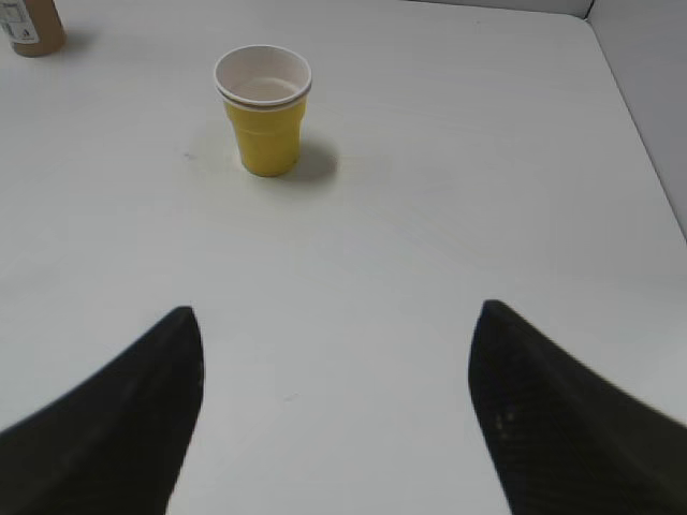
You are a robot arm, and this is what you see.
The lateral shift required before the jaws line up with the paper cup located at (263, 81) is 2.1 in left.
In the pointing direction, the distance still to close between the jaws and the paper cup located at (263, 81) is 13.1 in.
